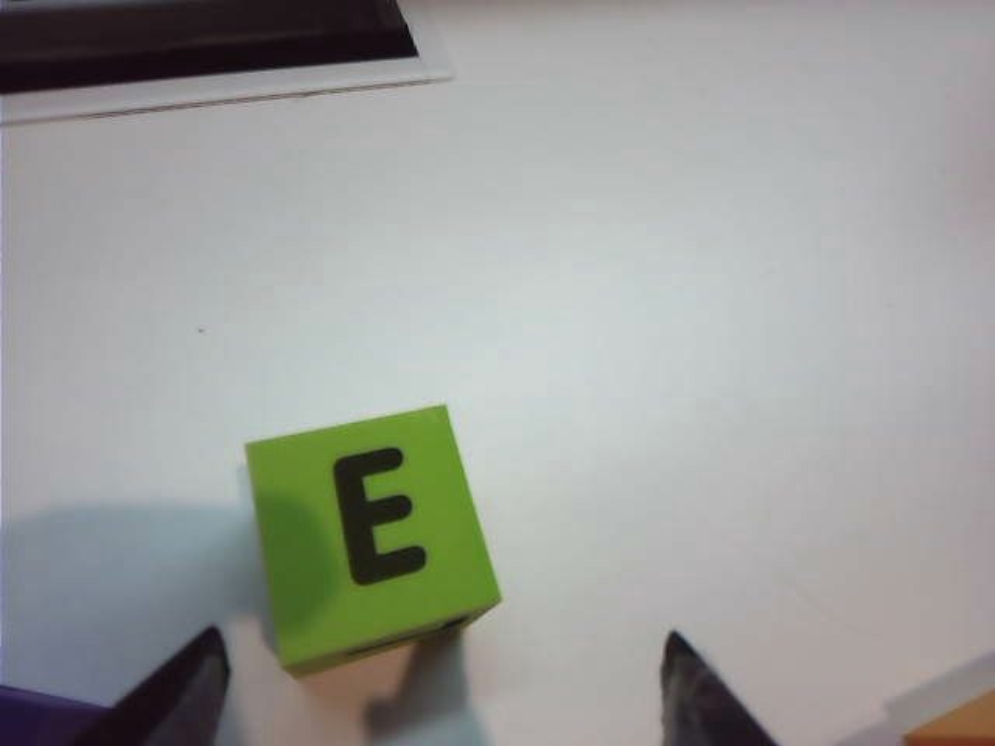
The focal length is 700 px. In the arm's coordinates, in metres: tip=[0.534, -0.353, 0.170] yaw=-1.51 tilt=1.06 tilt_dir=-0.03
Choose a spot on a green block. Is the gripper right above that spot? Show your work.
Green block: at (375, 550)
Where the gripper would land: (403, 731)
Gap right in the picture ≈ -0.012 m
Gap up in the picture ≈ 0.032 m
Picture right, in the arm's axes = (cos(yaw), sin(yaw)) = (cos(-1.51), sin(-1.51)) = (0.061, -0.998)
Picture up, in the arm's axes = (-sin(yaw), cos(yaw)) = (0.998, 0.061)
Move = gap right × picture right + gap up × picture up = -0.012 × (0.061, -0.998) + 0.032 × (0.998, 0.061) = (0.031, 0.014) m
Target = tip + move = (0.534, -0.353) + (0.031, 0.014) = (0.565, -0.339) m
Length of the move = √(0.031² + 0.014²) = 0.034 m
Lined up (within 0.02 m)? 0.034 ≥ 0.02, so no
